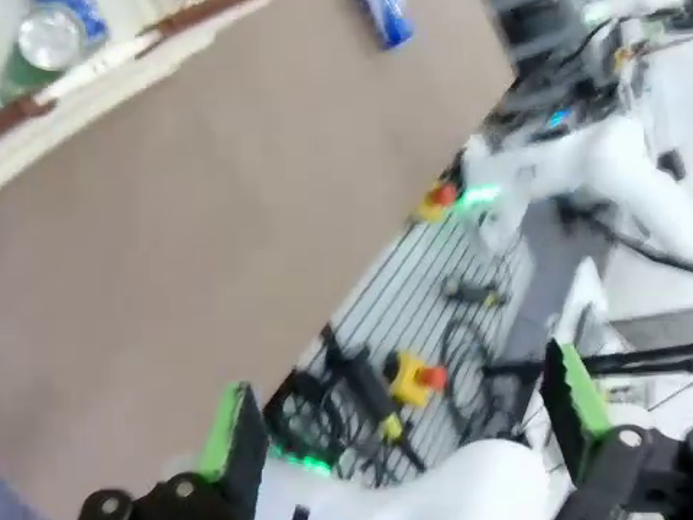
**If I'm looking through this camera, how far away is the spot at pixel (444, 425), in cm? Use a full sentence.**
The spot at pixel (444, 425) lies at roughly 102.3 centimetres from the camera.

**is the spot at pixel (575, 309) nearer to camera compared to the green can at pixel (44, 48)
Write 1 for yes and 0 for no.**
0

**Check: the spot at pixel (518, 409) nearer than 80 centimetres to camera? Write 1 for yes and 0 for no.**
0

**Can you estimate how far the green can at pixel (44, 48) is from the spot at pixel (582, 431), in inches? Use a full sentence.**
The straight-line distance between the spot at pixel (582, 431) and the green can at pixel (44, 48) is 14.6 inches.

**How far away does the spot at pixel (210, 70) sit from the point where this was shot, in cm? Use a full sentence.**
The estimated depth of the spot at pixel (210, 70) from the camera is 55.6 centimetres.

